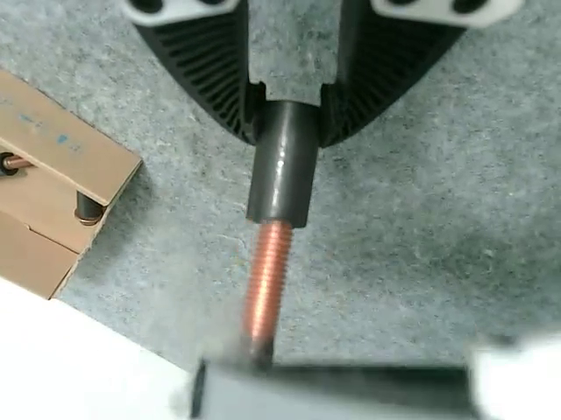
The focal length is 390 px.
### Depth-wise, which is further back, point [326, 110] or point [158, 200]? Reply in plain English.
Looks like point [158, 200].

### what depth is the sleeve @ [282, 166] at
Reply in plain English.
12.0 centimeters from the camera.

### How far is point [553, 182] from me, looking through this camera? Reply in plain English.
Looks like 23.2 centimeters.

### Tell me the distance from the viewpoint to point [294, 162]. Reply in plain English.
That's 12.0 centimeters.

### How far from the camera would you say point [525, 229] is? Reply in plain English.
About 25.7 centimeters from the camera.

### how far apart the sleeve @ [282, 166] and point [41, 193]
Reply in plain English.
I'd say 27.8 centimeters.

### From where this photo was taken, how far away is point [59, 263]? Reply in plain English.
Maybe 35.1 centimeters.

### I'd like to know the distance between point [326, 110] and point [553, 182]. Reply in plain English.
Somewhere around 19.1 centimeters.

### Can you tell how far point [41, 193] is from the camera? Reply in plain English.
32.3 centimeters.

